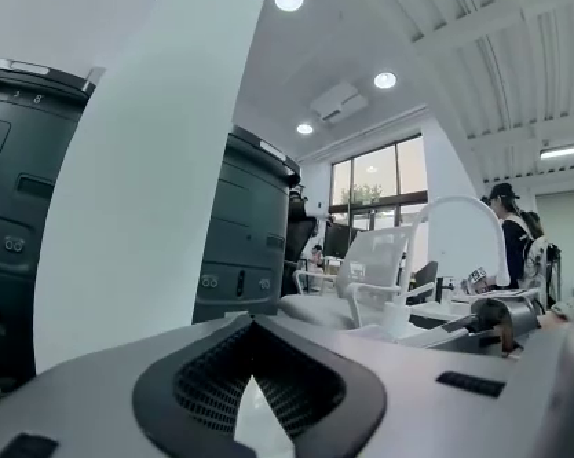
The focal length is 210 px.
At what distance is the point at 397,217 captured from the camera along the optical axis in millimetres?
5565

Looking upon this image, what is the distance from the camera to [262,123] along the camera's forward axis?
617.8 cm

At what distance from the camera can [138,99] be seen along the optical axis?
20.6 centimetres

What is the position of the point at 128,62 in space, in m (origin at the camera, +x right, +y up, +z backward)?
(-0.222, 0.245, -0.191)

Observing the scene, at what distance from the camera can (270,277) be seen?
2.547 ft

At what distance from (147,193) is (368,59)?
586.6 centimetres

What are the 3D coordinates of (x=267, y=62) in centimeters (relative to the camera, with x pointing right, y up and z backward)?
(-32.8, 411.2, -420.8)

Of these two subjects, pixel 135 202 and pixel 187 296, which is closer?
pixel 135 202

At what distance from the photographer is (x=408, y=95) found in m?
4.743

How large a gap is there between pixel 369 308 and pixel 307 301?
0.313 meters

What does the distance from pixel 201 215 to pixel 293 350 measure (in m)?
0.236

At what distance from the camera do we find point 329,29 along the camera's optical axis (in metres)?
3.357

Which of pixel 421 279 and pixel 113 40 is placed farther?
pixel 421 279

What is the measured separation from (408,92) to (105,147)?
6.699 metres

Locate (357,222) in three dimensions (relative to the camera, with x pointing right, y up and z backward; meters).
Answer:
(2.234, 0.202, -6.582)

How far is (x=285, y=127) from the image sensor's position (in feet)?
21.291

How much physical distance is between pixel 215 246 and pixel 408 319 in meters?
0.518

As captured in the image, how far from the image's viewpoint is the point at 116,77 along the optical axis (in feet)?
0.601

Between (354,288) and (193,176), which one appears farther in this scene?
(354,288)

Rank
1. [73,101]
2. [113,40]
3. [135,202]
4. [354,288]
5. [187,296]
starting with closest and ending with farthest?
[135,202] < [187,296] < [73,101] < [354,288] < [113,40]

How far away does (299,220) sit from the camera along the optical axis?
5.695ft

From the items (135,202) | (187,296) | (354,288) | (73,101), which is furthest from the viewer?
(354,288)

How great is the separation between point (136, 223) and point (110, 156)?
9.4 centimetres
